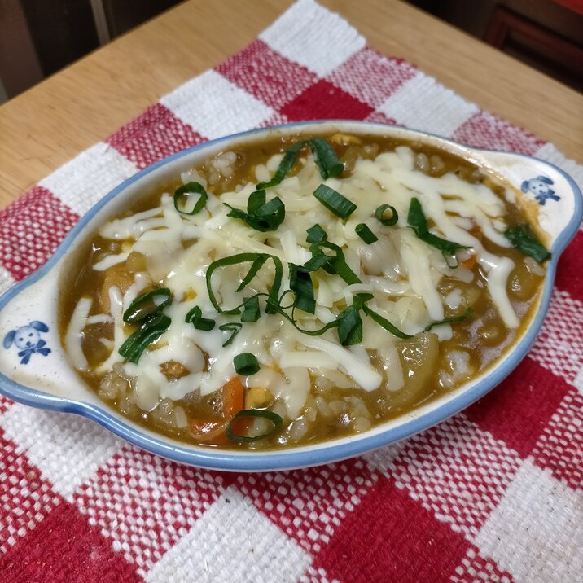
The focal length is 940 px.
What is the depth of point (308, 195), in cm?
36.8
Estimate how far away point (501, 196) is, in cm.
37.9
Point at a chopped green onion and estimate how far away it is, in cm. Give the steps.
Pixel: (321, 160)
Edges: (257, 184), (335, 153)
Apparent span = √((335 − 257)² + (184 − 153)²) = 84 px
True span ≈ 3.4 cm
Depth = focal length × true span / apparent span = 940 × 3.4 / 84 = 38.0 cm
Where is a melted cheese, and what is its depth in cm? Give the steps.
Pixel: (274, 335)
Edges: (69, 332), (502, 228)
Apparent span = √((502 − 69)² + (332 − 228)²) = 445 px
True span ≈ 16.5 cm
Depth = focal length × true span / apparent span = 940 × 16.5 / 445 = 34.9 cm
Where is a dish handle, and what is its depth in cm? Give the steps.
Pixel: (540, 195)
Edges: (483, 150), (576, 231)
Apparent span = √((576 − 483)² + (231 − 150)²) = 123 px
True span ≈ 4.9 cm
Depth = focal length × true span / apparent span = 940 × 4.9 / 123 = 37.4 cm
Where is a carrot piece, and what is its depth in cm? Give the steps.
Pixel: (227, 414)
Edges: (202, 441), (242, 383)
Apparent span = √((242 − 202)² + (441 − 383)²) = 70 px
True span ≈ 2.4 cm
Depth = focal length × true span / apparent span = 940 × 2.4 / 70 = 32.2 cm
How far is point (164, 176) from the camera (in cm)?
36.7
